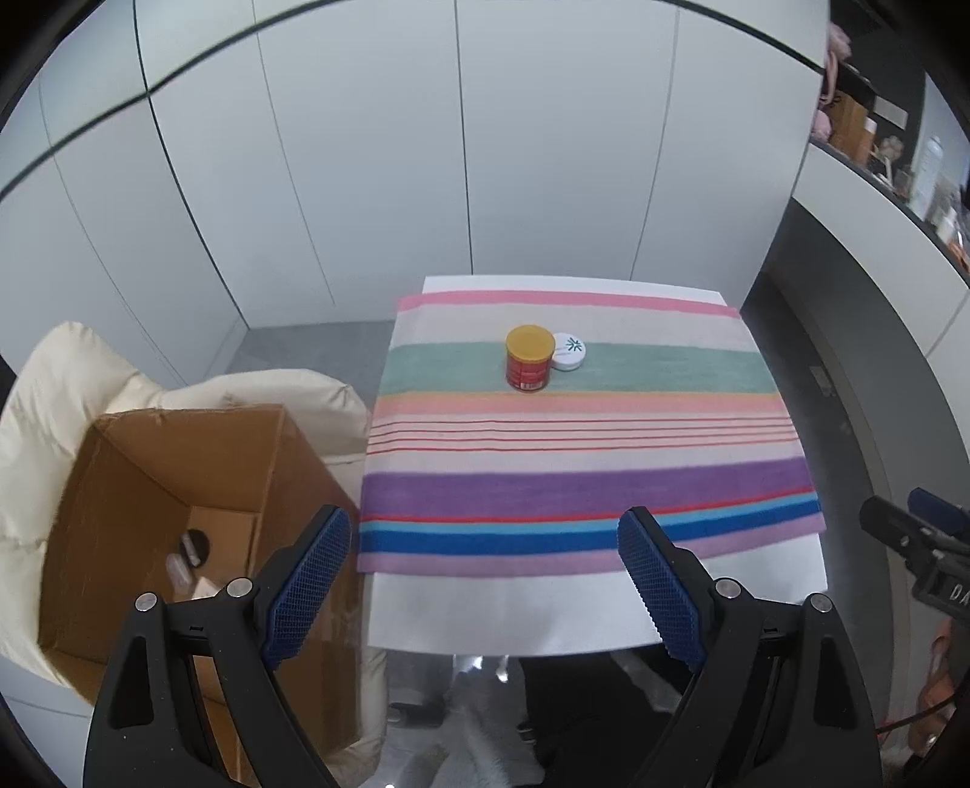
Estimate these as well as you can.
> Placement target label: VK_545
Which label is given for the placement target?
The label given for the placement target is VK_545.
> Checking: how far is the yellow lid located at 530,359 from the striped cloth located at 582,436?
about 10 cm
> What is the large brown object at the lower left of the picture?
It is an open cardboard box.
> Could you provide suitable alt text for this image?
Two gripper jaws face a striped cloth on a white table holding two small containers, beside an open cardboard box.
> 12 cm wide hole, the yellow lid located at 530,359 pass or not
yep
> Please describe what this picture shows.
The picture shows a gripper with two blue-padded jaws before a white table covered by a multicoloured striped cloth, on which stand a red container with a yellow lid and a round white object with a green emblem, with an open cardboard box to the left and pale panels behind.
